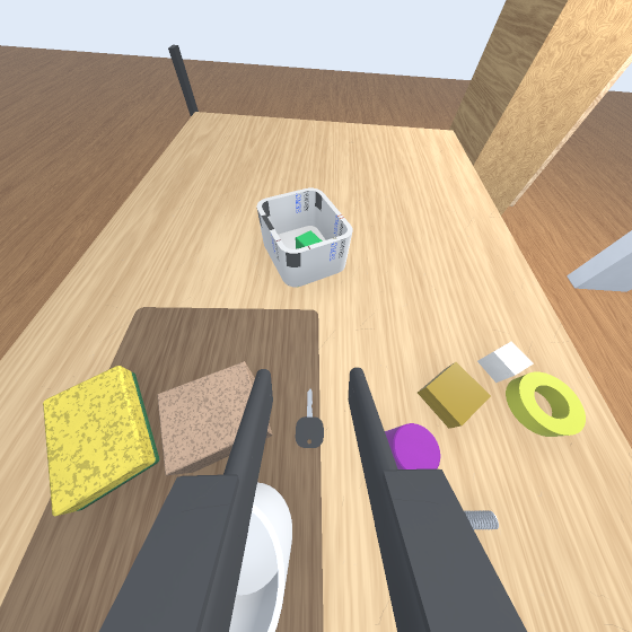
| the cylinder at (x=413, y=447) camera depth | 0.15 meters |
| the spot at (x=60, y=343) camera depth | 0.26 meters |
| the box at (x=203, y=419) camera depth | 0.18 meters |
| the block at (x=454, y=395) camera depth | 0.23 meters |
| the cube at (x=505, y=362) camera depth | 0.24 meters |
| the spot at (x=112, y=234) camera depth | 0.36 meters |
